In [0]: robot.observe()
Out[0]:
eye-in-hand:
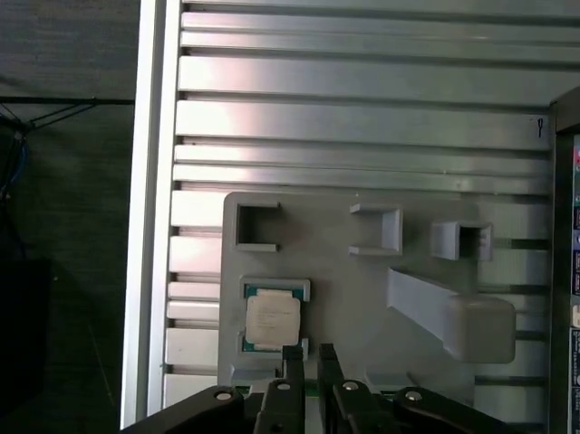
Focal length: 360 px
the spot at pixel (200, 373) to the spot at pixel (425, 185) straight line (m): 0.256
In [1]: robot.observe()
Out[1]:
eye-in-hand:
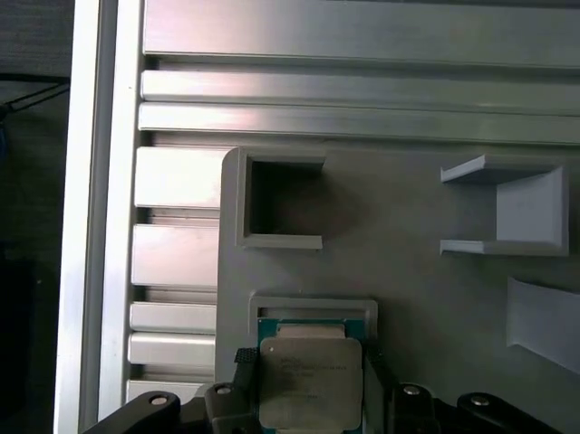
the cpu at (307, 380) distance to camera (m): 0.146
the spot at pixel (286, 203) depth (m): 0.176
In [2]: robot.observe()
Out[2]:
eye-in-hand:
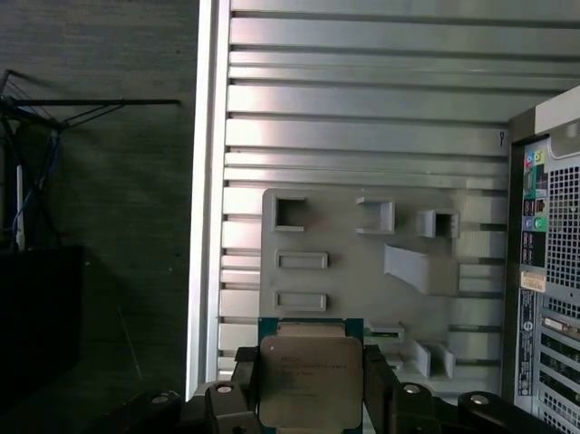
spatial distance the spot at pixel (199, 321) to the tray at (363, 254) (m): 0.205
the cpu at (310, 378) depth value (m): 0.149
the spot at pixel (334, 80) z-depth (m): 0.418
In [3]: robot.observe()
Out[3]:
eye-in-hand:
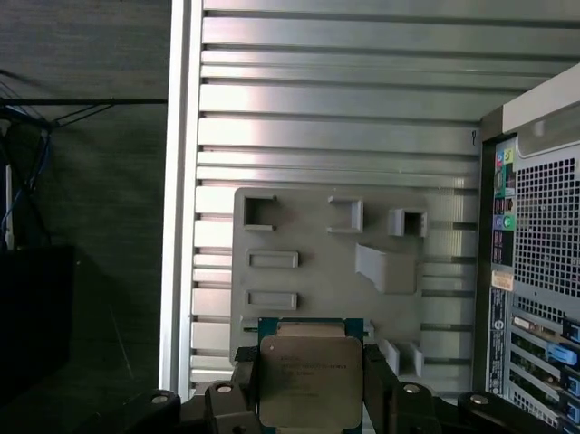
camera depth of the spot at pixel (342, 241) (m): 0.411
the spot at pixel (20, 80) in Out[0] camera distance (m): 1.183
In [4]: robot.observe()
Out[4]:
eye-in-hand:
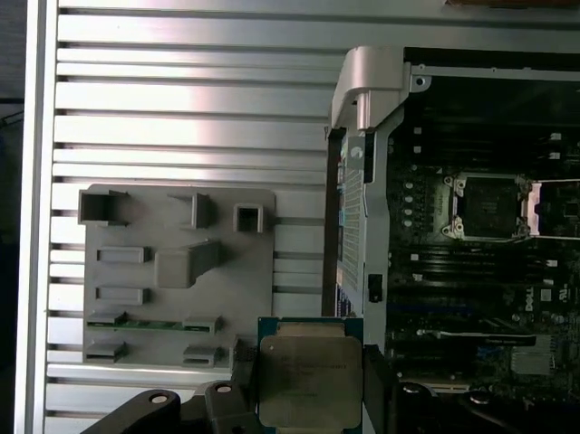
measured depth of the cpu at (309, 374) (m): 0.148
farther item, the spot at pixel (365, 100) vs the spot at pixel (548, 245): spot at pixel (548, 245)
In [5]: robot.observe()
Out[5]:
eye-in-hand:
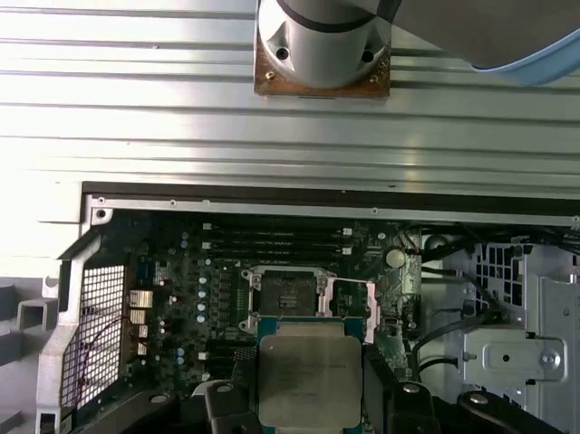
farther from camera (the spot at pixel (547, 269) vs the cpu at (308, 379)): spot at pixel (547, 269)
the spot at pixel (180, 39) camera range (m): 0.431
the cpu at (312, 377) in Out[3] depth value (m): 0.149
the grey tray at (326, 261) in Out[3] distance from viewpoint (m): 0.411
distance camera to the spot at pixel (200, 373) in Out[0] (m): 0.310
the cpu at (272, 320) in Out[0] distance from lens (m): 0.288
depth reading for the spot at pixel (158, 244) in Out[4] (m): 0.414
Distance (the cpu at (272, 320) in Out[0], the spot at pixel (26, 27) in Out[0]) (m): 1.448
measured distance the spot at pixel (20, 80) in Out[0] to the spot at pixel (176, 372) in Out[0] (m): 1.324
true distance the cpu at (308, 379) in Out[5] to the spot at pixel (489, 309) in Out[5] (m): 0.285
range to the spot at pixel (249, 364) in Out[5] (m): 0.140
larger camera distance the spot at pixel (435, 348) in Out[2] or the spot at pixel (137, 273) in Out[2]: spot at pixel (137, 273) in Out[2]
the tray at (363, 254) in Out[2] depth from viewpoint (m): 0.410
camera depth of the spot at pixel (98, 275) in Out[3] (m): 1.266
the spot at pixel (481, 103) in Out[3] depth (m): 0.415
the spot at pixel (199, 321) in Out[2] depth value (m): 0.419
